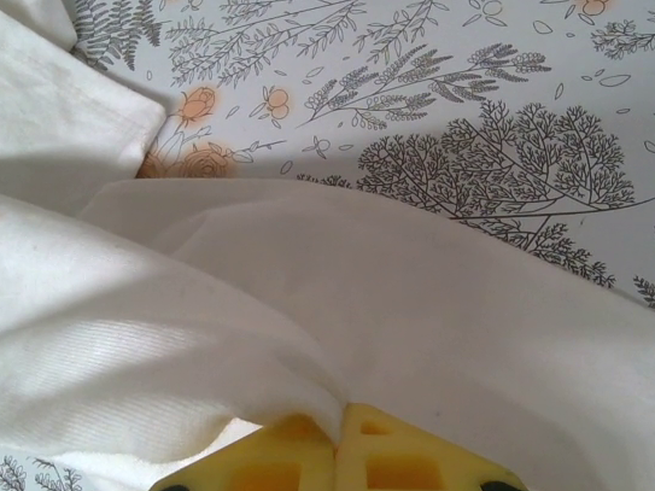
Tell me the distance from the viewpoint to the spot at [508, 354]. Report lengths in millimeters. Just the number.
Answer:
171
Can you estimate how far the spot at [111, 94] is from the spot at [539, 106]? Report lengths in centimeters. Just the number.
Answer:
21.6
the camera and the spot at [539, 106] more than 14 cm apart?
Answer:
Yes.
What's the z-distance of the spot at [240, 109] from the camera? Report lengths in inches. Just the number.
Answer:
9.3
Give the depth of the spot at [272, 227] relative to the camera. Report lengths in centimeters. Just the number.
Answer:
20.3
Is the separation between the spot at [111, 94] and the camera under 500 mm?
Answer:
Yes.
